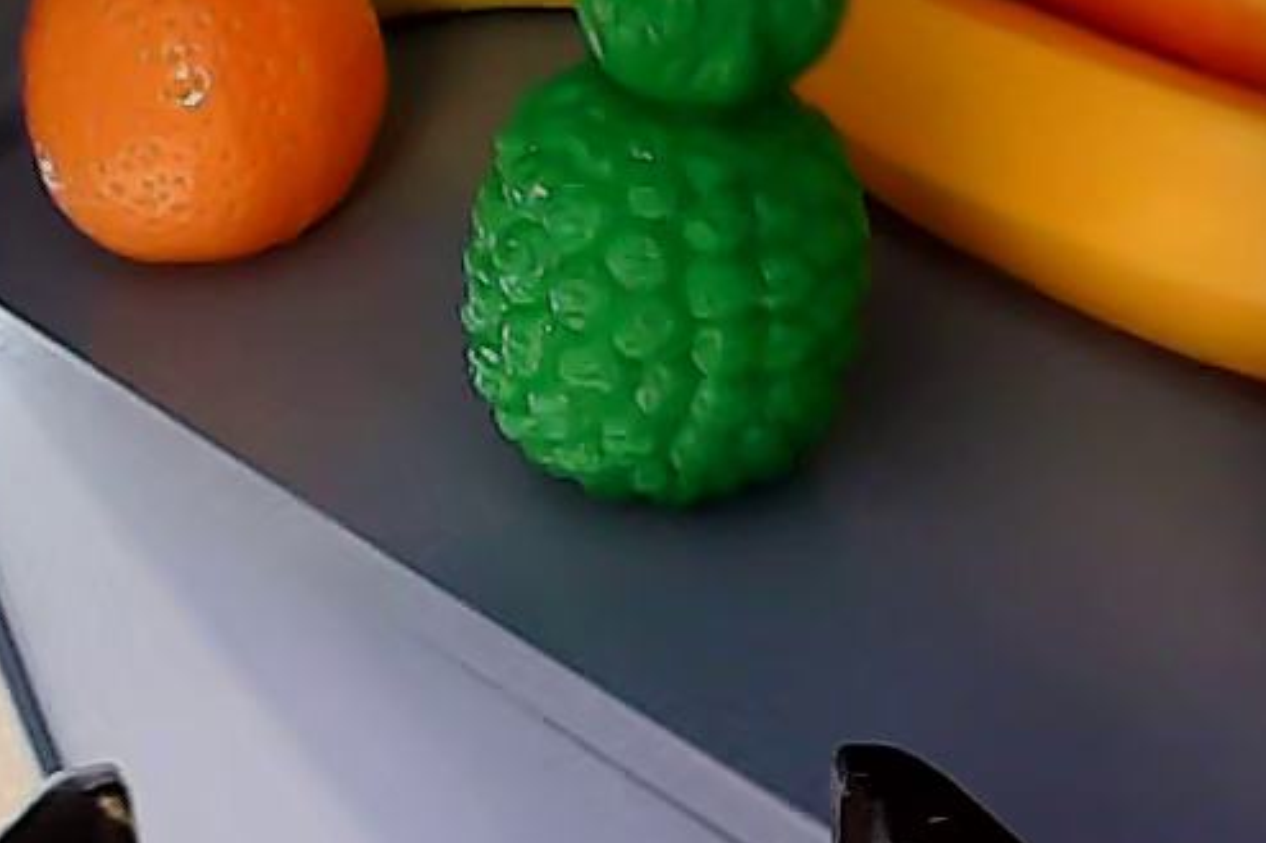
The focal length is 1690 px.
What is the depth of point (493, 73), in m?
0.264
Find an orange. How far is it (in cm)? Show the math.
Pixel: (203, 78)
Edge pixels: (21, 80), (385, 80)
Apparent size = 385 − 21 = 364 px
Real size ≈ 4.9 cm
Depth = focal length × real size / apparent size = 1690 × 4.9 / 364 = 22.8 cm
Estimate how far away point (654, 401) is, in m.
0.163
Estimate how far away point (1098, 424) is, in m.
0.187
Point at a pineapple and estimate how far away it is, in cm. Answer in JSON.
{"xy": [675, 293], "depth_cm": 15.7}
